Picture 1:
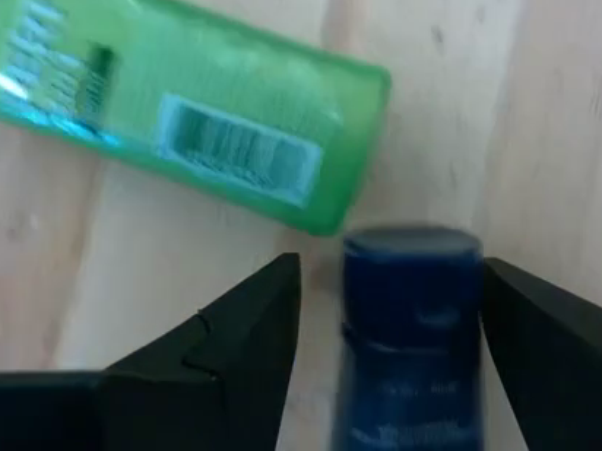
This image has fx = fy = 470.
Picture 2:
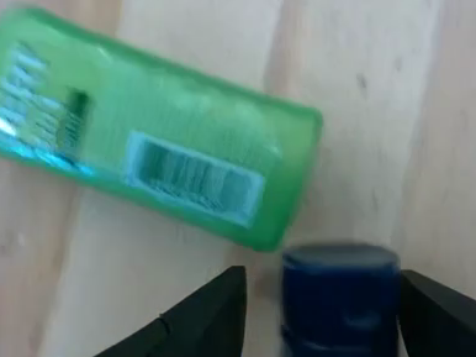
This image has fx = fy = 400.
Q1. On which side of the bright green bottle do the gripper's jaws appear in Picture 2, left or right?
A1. Right

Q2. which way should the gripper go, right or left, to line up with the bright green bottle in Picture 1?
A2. Left

